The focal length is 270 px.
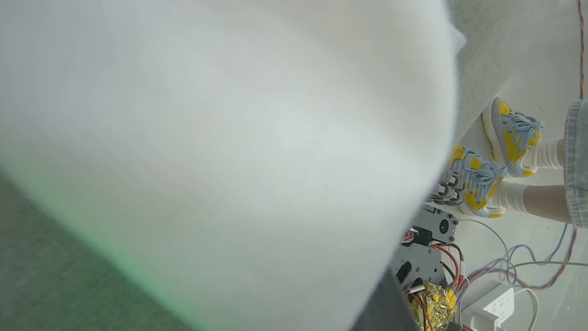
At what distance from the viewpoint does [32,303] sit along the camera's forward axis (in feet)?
0.235

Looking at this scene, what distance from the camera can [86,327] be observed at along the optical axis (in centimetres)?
8.2

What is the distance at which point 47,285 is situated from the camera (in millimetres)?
74

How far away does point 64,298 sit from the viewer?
0.249 ft

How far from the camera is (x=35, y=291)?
0.072 m

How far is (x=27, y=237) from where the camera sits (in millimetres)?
71

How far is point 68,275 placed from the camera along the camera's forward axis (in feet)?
0.252

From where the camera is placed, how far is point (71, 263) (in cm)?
7.7

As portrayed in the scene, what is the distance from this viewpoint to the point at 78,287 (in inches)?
3.08
